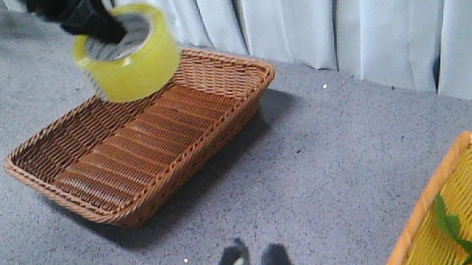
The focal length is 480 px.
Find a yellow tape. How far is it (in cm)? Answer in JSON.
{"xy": [130, 70], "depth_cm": 52.3}
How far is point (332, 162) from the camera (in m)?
0.624
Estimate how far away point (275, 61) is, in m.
0.845
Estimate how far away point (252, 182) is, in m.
0.621
